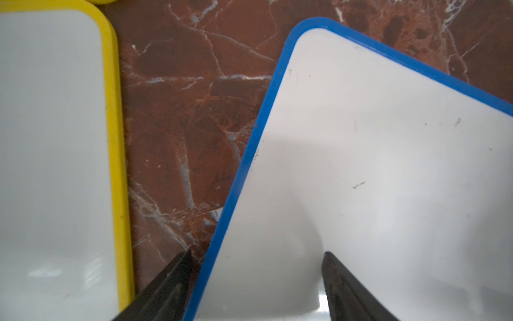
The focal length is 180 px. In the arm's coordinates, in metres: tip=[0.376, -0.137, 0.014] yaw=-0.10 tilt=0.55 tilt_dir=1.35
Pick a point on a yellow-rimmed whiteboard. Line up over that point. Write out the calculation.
Yellow-rimmed whiteboard: pixel (66, 274)
Going straight down, the gripper lands at: (255, 259)
Gap right in the picture: about -0.096 m
Gap up in the picture: about -0.005 m
Picture right, in the arm's axes = (cos(yaw), sin(yaw)) = (cos(-0.10), sin(-0.10)) = (0.995, -0.100)
Picture up, in the arm's axes = (-sin(yaw), cos(yaw)) = (0.100, 0.995)
Move = gap right * picture right + gap up * picture up = -0.096 * (0.995, -0.100) + (-0.005) * (0.100, 0.995) = (-0.096, 0.005) m
Target = tip + move = (0.376, -0.137) + (-0.096, 0.005) = (0.280, -0.132) m
Distance to move = sqrt((-0.096)^2 + 0.005^2) = 0.096 m
Lined up before moving (within 0.02 m)? 0.096 >= 0.02, so no
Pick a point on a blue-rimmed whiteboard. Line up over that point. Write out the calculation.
Blue-rimmed whiteboard: pixel (374, 174)
Going straight down, the gripper lands at: (255, 259)
Gap right in the picture: about 0.068 m
Gap up in the picture: about 0.043 m
Picture right, in the arm's axes = (cos(yaw), sin(yaw)) = (cos(-0.10), sin(-0.10)) = (0.995, -0.100)
Picture up, in the arm's axes = (-sin(yaw), cos(yaw)) = (0.100, 0.995)
Move = gap right * picture right + gap up * picture up = 0.068 * (0.995, -0.100) + 0.043 * (0.100, 0.995) = (0.072, 0.036) m
Target = tip + move = (0.376, -0.137) + (0.072, 0.036) = (0.448, -0.101) m
Distance to move = sqrt(0.072^2 + 0.036^2) = 0.080 m
Lined up before moving (within 0.02 m)? 0.080 >= 0.02, so no
